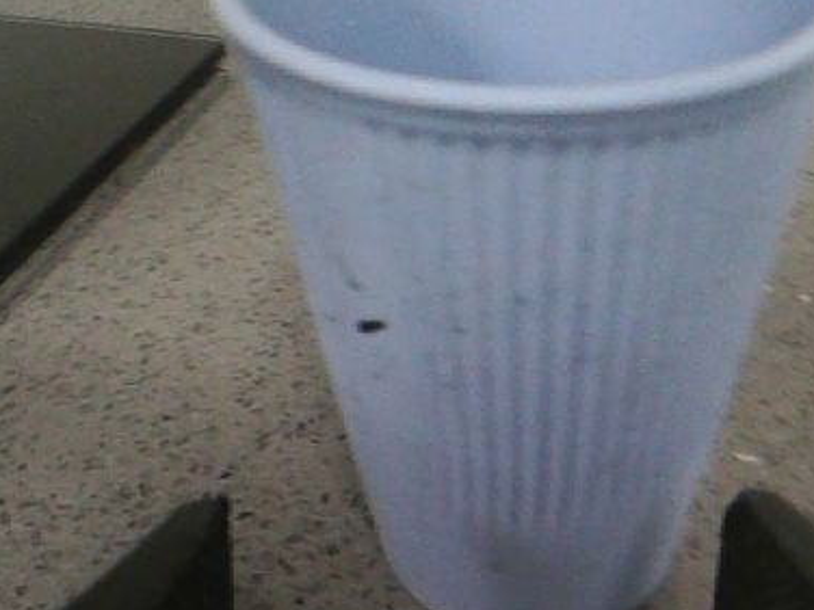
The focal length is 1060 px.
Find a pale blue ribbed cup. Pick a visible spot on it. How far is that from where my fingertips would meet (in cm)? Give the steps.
Where the fingertips would meet: pixel (495, 572), depth ≈ 11.7 cm
Pale blue ribbed cup: pixel (429, 46), depth ≈ 17.9 cm
Ahead = object depth - fingertip depth = 17.9 - 11.7 = 6.2 cm
Right of the fingertips ≈ -1.1 cm
Down from the fingertips ≈ -7.2 cm
Total distance = sqrt(ahead^2 + right^2 + down^2) = sqrt(6.2^2 + (-1.1)^2 + (-7.2)^2) = 9.6 cm
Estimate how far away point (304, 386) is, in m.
0.23
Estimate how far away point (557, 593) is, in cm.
17.1
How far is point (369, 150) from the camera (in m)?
0.12
